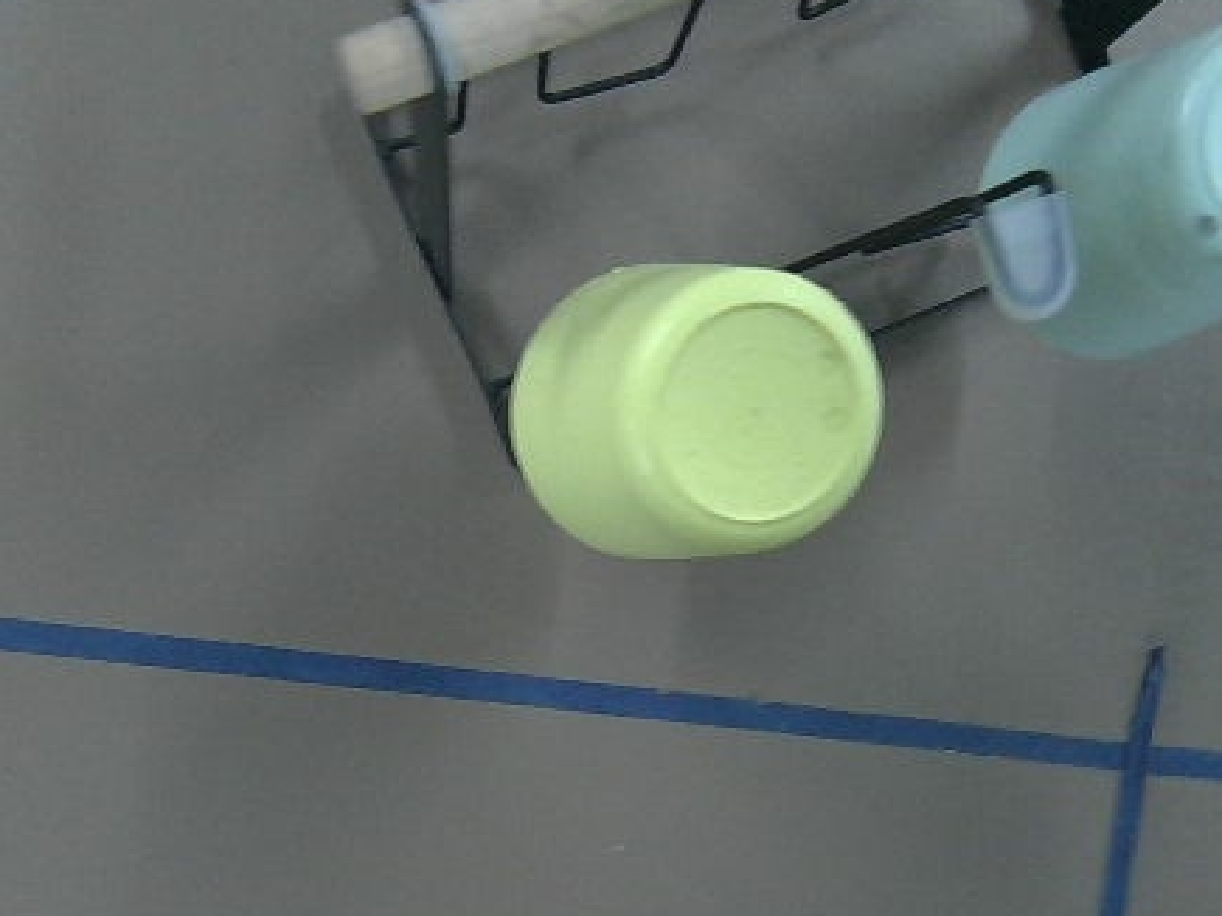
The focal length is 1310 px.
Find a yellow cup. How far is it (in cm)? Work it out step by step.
Location: (695, 406)
Edge pixels: (696, 265), (696, 554)
Size in pixels = 554 − 265 = 289 px
Physical size ≈ 5.9 cm
Distance from the camera = focal length × physical size / size in pixels = 1310 × 5.9 / 289 = 26.7 cm
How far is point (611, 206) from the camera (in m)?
0.414
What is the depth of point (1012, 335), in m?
0.436
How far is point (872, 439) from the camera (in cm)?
27.1
